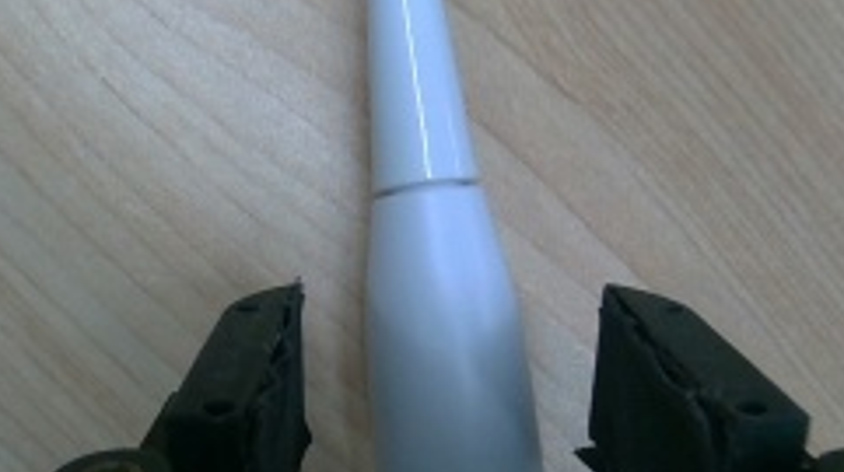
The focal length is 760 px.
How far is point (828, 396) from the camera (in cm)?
13.6
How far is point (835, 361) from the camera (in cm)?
13.6
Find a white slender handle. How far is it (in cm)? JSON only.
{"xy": [443, 386], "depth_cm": 9.3}
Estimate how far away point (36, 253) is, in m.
0.12
